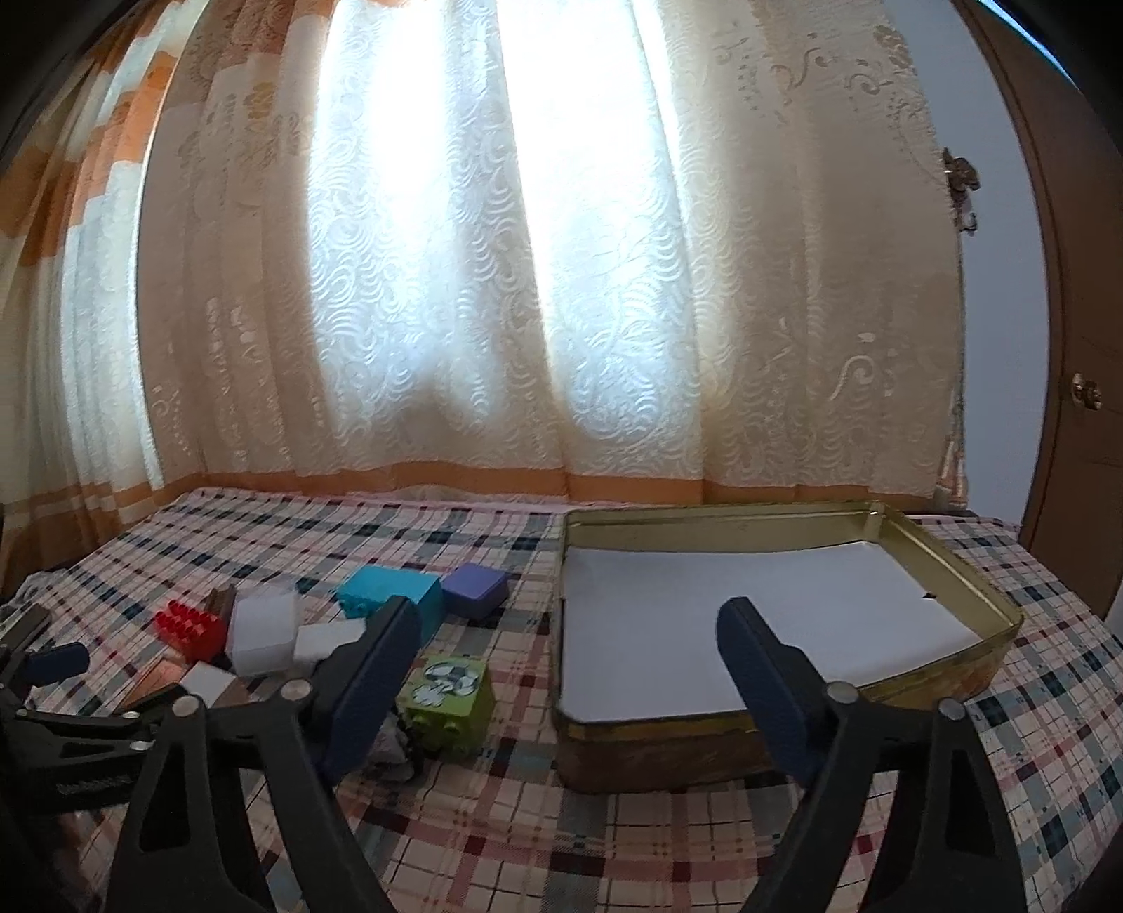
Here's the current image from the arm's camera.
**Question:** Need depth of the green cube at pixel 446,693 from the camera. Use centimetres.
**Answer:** 17.6 cm.

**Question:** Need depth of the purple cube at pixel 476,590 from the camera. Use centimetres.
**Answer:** 27.8 cm.

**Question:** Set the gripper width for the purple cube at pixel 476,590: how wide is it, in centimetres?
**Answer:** 4.6 cm.

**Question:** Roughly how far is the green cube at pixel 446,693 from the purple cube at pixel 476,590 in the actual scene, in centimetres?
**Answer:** 10.5 cm.

